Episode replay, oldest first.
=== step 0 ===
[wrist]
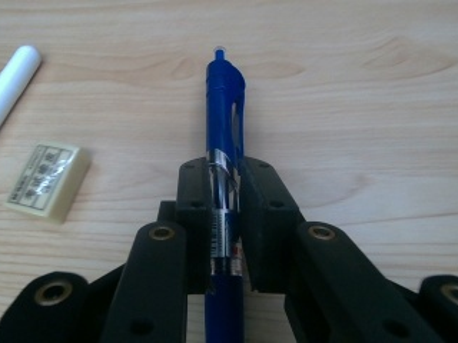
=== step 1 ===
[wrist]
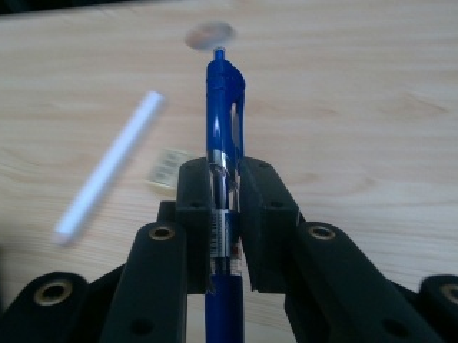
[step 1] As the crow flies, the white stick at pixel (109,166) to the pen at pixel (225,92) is 5.9 inches.
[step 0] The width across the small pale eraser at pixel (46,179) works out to 0.9 inches.
